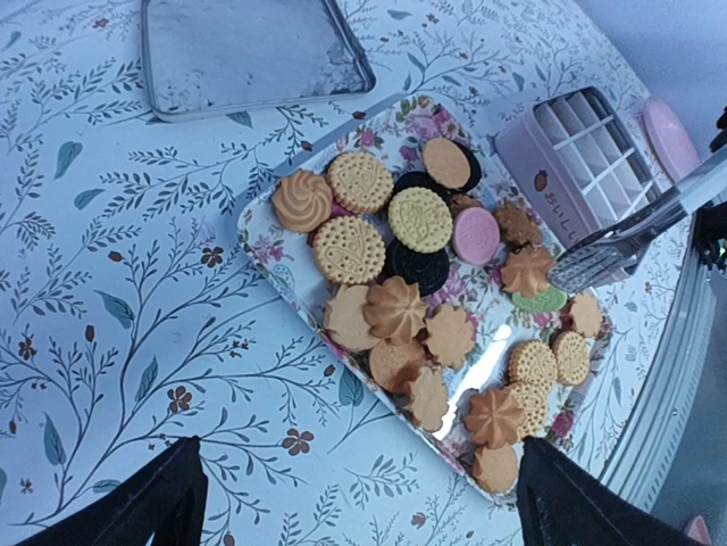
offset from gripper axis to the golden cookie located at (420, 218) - Right 4 cm, up 1 cm.
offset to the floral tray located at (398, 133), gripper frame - Right 3 cm, up 6 cm, forward 26 cm.
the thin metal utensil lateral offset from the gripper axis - Right 16 cm.
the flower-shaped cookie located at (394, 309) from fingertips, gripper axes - Right 2 cm, down 4 cm, forward 14 cm.
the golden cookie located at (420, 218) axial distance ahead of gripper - 19 cm.
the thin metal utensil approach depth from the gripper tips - 13 cm.
